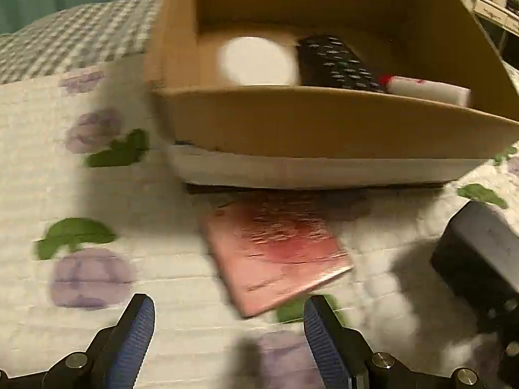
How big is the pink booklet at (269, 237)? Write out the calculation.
True span ≈ 6.4 cm
Edge pixels: (250, 199), (298, 295)
Apparent span = √((298 - 250)² + (295 - 199)²) = 107 px
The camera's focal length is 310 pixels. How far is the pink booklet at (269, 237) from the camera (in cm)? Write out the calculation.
Depth = focal length · true span / apparent span = 310 · 6.4 / 107 = 18.5 cm
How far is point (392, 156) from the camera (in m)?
0.144
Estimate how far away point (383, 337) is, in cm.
15.1
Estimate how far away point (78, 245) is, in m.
0.168
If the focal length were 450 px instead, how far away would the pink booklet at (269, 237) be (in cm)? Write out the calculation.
Depth = focal length · true span / apparent span = 450 · 6.4 / 107 = 26.9 cm
